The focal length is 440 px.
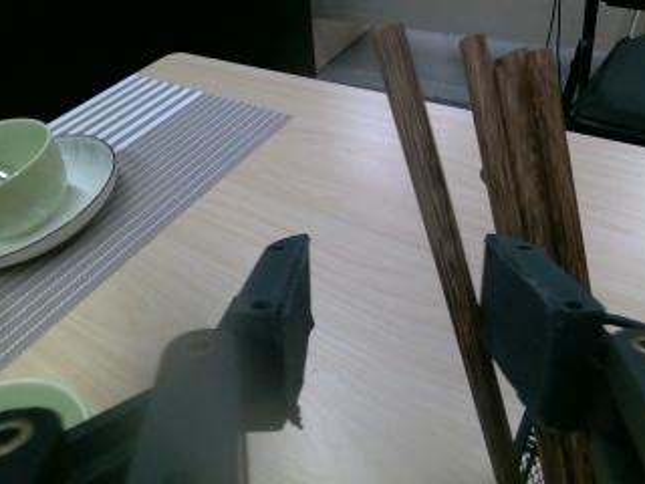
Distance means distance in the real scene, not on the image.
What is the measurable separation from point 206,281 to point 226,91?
0.31m

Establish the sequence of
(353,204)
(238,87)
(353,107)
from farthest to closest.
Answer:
1. (238,87)
2. (353,107)
3. (353,204)

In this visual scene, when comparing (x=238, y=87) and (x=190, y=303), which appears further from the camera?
(x=238, y=87)

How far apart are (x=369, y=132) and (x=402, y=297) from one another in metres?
0.21

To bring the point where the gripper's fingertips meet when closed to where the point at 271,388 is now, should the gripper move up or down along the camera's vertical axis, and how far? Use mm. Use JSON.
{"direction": "down", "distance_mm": 19}

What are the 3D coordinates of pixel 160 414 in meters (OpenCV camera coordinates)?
(-0.020, 0.022, 0.057)

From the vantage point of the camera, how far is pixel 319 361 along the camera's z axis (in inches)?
11.33

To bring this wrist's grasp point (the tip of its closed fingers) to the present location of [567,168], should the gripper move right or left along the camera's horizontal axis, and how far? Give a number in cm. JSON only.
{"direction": "right", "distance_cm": 5.1}

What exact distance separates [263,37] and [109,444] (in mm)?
1688

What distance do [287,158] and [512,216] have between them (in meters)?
0.36

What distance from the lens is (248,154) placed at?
46.4 cm

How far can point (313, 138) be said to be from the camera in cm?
46.4

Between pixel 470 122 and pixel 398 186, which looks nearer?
pixel 398 186

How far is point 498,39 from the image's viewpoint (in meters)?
1.43

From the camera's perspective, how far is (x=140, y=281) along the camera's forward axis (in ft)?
1.21

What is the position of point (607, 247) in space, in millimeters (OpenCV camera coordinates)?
(210, 4, 305)

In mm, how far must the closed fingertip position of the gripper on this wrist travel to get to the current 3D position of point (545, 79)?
70

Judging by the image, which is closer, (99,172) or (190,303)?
(190,303)

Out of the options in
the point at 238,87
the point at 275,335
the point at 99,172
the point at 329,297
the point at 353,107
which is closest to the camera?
the point at 275,335

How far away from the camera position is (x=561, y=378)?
7.2cm

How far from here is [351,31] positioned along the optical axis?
2.06 m

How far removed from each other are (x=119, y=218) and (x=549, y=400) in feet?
1.39

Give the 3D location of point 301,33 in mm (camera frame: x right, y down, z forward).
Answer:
(-68, -696, 1463)

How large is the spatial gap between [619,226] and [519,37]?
1.32 m

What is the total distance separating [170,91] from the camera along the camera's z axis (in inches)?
23.38

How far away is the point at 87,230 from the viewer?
42.4cm

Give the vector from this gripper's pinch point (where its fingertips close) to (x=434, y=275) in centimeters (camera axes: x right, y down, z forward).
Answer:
(6.5, 1.8, 20.7)
